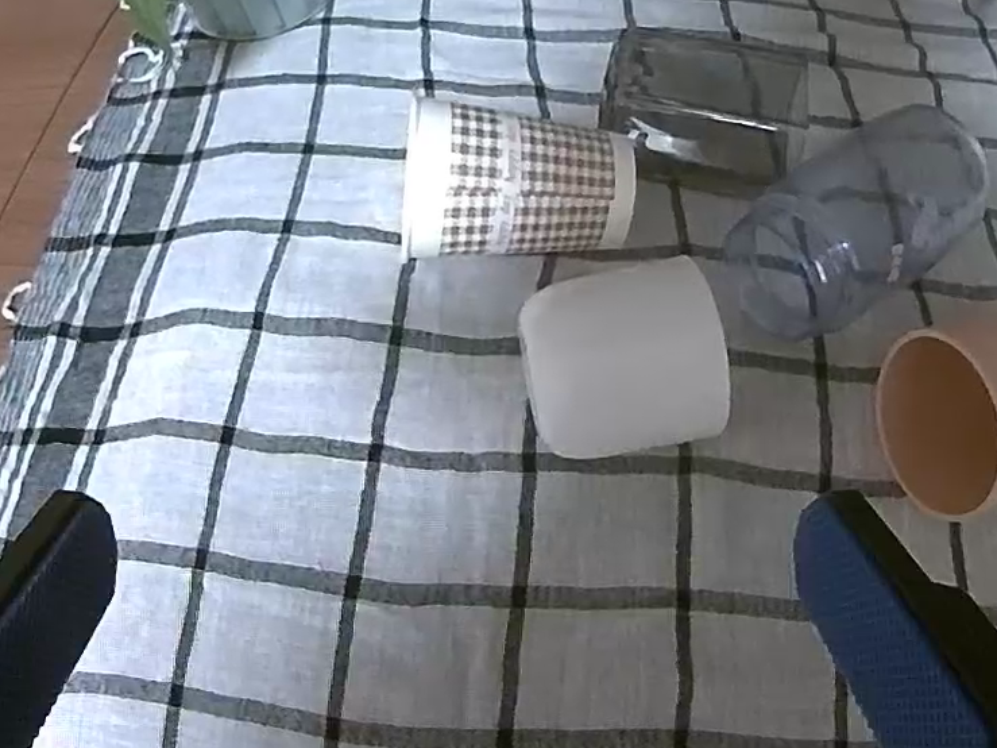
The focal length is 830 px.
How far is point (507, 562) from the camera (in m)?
0.290
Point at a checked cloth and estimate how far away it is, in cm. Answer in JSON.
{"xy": [431, 718], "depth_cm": 25.6}
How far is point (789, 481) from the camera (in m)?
0.300
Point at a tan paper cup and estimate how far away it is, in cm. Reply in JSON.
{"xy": [977, 427], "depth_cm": 29.2}
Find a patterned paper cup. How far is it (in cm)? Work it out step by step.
Position in the image: (490, 182)
Endpoints: (404, 176), (635, 191)
Size in the image = sqrt((635 - 404)**2 + (191 - 176)**2) = 231 px
Actual size ~ 9.5 cm
Distance from the camera = focal length * actual size / size in the image = 830 * 9.5 / 231 = 34.1 cm
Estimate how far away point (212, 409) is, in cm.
33.3
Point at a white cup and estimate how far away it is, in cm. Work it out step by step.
Position in the image: (625, 354)
Endpoints: (526, 377), (726, 341)
Size in the image = sqrt((726 - 526)**2 + (377 - 341)**2) = 203 px
Actual size ~ 7.0 cm
Distance from the camera = focal length * actual size / size in the image = 830 * 7.0 / 203 = 28.6 cm
